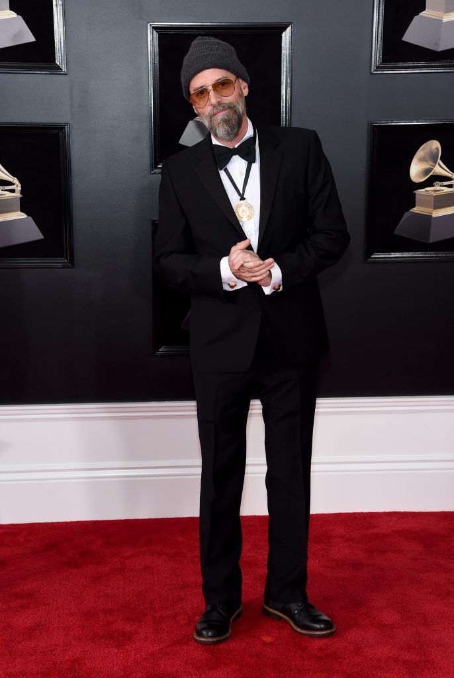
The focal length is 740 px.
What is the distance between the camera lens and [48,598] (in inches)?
116

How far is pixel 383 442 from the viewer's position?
12.3 feet

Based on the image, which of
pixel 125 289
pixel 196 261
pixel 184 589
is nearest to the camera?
pixel 196 261

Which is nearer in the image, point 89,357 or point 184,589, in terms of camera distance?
point 184,589

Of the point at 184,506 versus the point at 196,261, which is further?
the point at 184,506

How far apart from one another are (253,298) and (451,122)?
5.27ft

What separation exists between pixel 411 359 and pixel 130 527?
1.62 metres

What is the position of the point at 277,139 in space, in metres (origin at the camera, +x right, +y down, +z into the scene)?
(0.18, -0.70, 2.61)

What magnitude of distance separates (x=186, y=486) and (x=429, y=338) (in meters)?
1.43

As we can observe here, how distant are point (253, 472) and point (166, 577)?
802mm

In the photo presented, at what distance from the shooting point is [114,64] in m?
3.38

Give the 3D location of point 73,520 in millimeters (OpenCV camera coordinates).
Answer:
(-767, 905, 3684)

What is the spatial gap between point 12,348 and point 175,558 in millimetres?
1268

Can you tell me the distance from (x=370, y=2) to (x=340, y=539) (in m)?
2.48

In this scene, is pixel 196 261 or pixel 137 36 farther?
pixel 137 36

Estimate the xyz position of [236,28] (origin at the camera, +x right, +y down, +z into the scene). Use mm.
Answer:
(43, -1408, 3350)

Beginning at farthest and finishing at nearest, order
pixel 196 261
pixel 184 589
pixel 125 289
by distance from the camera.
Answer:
pixel 125 289, pixel 184 589, pixel 196 261

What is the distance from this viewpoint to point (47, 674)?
2.41 m

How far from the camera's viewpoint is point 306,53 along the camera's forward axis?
341 centimetres

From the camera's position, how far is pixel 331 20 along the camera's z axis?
3.40 metres

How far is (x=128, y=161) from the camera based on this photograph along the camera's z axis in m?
3.47

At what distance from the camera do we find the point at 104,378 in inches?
143

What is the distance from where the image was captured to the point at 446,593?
2.91 m
